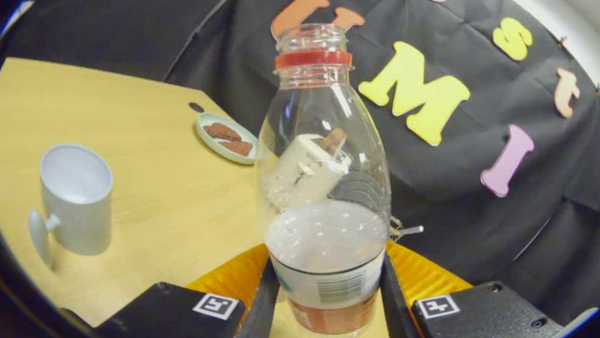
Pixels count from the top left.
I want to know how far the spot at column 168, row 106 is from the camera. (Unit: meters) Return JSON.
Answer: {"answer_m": 0.631}
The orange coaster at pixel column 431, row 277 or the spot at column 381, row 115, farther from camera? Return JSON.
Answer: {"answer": "spot at column 381, row 115"}
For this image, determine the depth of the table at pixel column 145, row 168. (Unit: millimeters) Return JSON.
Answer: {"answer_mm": 378}
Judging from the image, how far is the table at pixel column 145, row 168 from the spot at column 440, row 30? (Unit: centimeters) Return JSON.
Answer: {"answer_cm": 105.0}
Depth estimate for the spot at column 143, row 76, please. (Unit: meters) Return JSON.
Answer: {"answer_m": 0.846}
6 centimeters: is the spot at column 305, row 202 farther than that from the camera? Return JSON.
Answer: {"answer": true}
